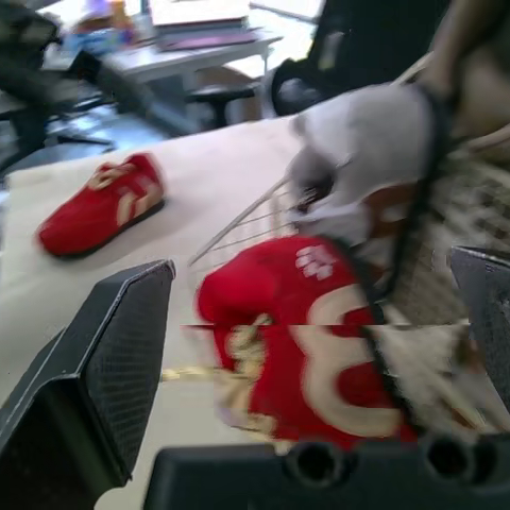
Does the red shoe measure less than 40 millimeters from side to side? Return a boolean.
False

